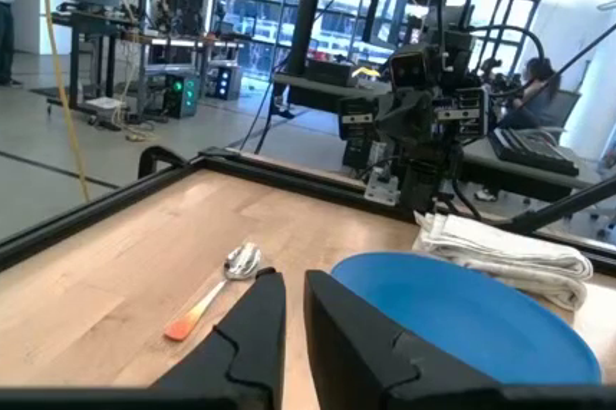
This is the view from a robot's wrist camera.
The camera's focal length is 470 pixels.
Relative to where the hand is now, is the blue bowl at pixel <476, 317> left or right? right
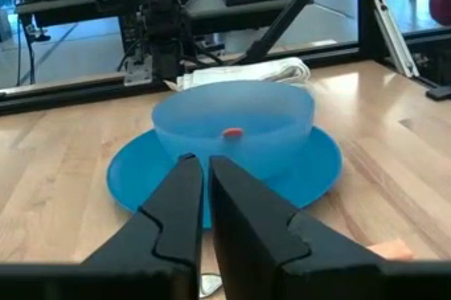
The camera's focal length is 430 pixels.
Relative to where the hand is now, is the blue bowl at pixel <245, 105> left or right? right
